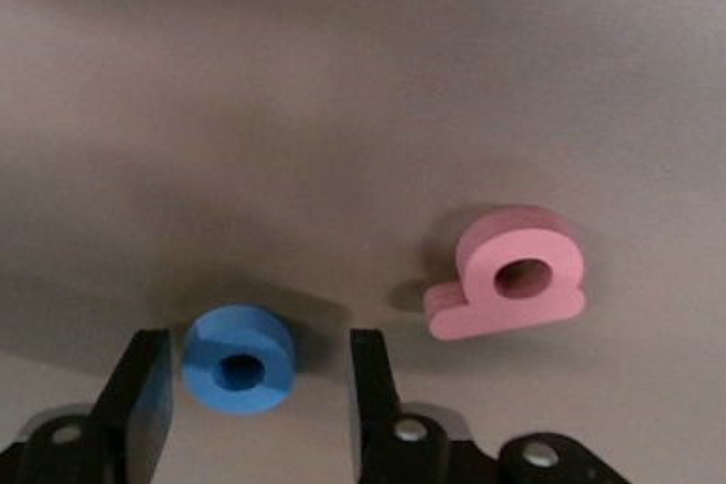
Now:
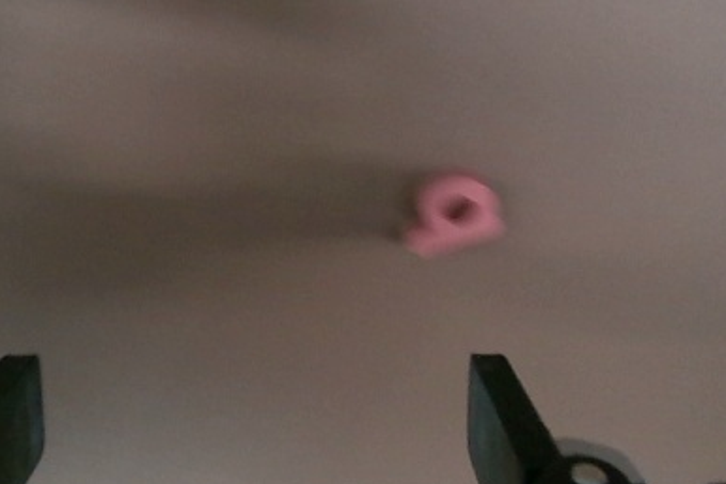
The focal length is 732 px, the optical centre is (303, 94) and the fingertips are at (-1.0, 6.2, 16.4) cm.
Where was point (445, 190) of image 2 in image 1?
[509, 241]
